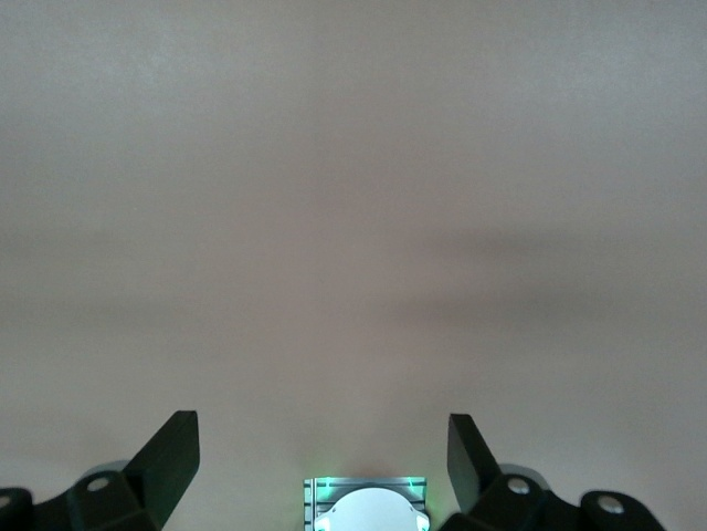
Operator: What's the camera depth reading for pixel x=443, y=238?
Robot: 55.3 centimetres
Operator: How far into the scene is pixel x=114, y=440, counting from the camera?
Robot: 62.4 centimetres
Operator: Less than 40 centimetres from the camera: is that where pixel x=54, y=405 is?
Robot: No
